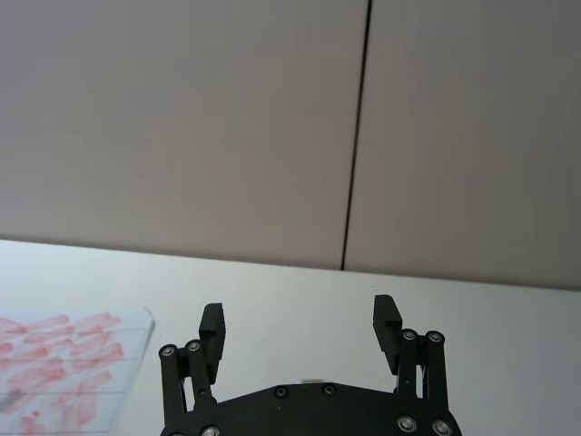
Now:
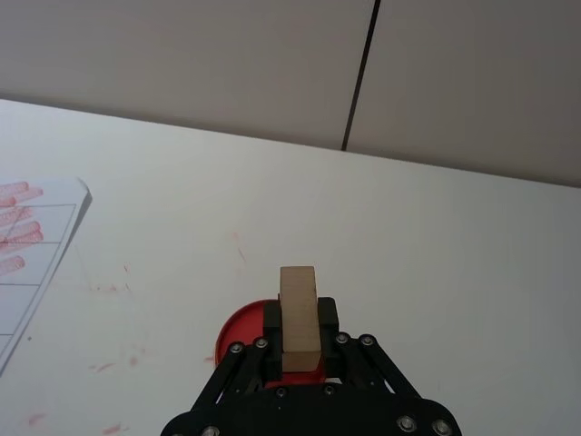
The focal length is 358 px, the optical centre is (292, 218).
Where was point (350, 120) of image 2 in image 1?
[346, 245]
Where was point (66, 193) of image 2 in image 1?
[138, 320]
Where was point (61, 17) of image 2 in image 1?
[134, 190]
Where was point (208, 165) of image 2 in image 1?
[240, 290]
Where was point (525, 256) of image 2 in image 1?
[494, 347]
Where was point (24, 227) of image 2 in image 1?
[109, 348]
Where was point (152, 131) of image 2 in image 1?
[197, 265]
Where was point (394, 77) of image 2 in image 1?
[374, 214]
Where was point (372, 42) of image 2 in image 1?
[354, 192]
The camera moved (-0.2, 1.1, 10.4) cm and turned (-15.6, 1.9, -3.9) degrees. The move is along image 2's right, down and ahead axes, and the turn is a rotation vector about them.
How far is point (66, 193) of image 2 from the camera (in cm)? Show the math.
Match in image 1: (138, 320)
Lens distortion: small
Corrected for the turn = (138, 320) rotated by (15.6, -1.9, 3.9) degrees = (126, 210)
Shift in x = 126 − 66 = 60 px
Pixels from centre = 126 − 292 = -166 px
Depth = (focal length × move right − pixels from centre × move ahead) / shift = (358 × (-0.2) − (-166) × 10.4) / 60 = (-71.6 − (-1726.4)) / 60 = 1654.8 / 60 = 27.6 cm
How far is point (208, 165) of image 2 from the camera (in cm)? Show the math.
Match in image 1: (240, 290)
Lens distortion: small
Corrected for the turn = (240, 290) rotated by (15.6, -1.9, 3.9) degrees = (227, 188)
Shift in y = 188 − 165 = 23 px
Pixels from centre = 188 − 218 = -30 px
Depth = (focal length × move down − pixels from centre × move ahead) / shift = (358 × 1.1 − (-30) × 10.4) / 23 = (393.8 − (-312)) / 23 = 705.8 / 23 = 30.7 cm
